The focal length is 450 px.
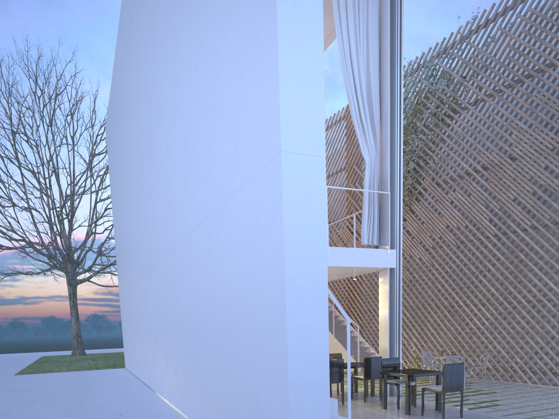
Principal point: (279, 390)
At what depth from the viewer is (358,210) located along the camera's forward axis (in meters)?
7.16

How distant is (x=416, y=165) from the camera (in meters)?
6.01

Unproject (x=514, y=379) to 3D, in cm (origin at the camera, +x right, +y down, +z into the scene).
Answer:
(282, -13, 538)

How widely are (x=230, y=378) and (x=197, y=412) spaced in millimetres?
939

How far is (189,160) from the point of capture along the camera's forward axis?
9.59 ft

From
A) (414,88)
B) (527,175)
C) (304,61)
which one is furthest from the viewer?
(414,88)

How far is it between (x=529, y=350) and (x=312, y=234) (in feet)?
13.4

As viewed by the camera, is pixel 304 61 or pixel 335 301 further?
pixel 335 301

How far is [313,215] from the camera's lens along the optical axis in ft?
5.81

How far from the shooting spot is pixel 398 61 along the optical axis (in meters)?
3.97

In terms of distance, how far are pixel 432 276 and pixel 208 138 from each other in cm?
424

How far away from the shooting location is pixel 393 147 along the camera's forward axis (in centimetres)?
409

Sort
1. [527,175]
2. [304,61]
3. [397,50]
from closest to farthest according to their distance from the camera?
1. [304,61]
2. [397,50]
3. [527,175]

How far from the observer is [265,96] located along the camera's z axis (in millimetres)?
1774

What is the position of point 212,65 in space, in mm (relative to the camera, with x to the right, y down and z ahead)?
(-347, -1684, 2331)

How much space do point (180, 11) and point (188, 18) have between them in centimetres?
24

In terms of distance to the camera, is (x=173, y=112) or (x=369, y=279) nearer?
(x=173, y=112)

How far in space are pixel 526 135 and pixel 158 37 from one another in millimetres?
3751

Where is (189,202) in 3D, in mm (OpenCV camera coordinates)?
(-604, -1260, 3020)

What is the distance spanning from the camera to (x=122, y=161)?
6.23 metres

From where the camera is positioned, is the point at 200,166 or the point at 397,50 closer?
the point at 200,166

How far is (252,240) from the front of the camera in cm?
204

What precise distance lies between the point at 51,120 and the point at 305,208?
1300 cm
